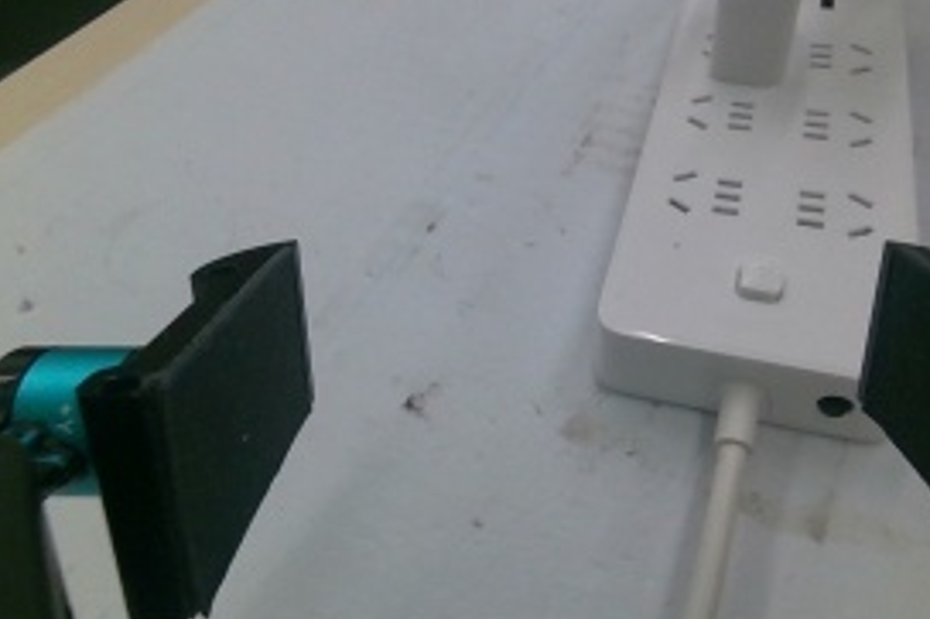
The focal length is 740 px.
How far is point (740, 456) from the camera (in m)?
0.191
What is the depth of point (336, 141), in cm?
32.8
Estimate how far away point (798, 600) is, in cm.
17.7
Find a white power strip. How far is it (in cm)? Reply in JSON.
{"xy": [774, 200], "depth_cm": 23.8}
